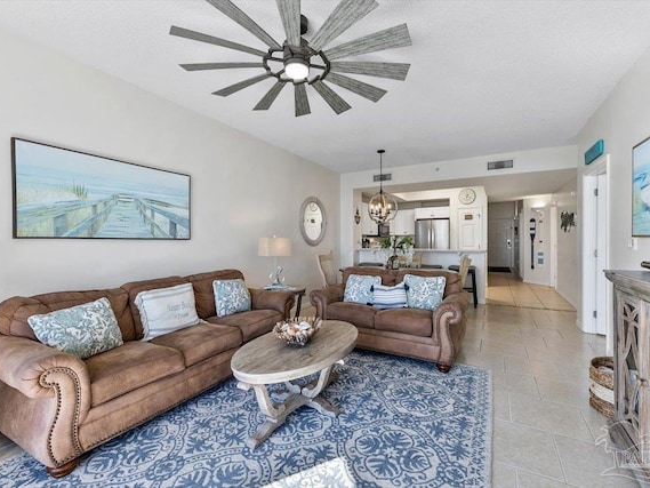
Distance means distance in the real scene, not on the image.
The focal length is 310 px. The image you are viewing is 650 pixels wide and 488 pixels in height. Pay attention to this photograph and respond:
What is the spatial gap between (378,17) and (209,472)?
9.81 feet

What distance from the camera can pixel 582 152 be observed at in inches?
163

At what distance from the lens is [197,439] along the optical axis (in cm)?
205

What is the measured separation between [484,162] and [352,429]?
4.92 meters

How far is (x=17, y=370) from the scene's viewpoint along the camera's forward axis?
5.52ft

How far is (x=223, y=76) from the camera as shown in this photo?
9.63ft

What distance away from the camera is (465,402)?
2.36m

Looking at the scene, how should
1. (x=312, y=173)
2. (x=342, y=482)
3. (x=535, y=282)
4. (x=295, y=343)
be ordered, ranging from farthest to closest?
(x=535, y=282) > (x=312, y=173) > (x=295, y=343) > (x=342, y=482)

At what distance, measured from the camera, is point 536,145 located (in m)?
4.68

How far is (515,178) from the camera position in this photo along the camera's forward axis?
5.50 metres

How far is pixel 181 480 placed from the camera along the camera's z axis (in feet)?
5.60

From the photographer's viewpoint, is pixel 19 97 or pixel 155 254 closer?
pixel 19 97

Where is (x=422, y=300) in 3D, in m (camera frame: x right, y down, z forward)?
(1.10, 0.63, 3.43)

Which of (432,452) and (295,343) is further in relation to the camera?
(295,343)

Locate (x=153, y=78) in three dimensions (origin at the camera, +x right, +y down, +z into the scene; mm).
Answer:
(-1608, -1564, 3006)

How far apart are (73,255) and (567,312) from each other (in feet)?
22.4

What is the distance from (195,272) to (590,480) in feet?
12.3

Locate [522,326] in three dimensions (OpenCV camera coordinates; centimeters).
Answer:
(291, 121, 441)

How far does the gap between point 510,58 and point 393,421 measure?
118 inches

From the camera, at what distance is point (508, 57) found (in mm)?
2484

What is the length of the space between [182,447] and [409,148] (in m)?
4.72

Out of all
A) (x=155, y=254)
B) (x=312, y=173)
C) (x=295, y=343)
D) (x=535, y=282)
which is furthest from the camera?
(x=535, y=282)

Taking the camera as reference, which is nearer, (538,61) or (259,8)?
(259,8)
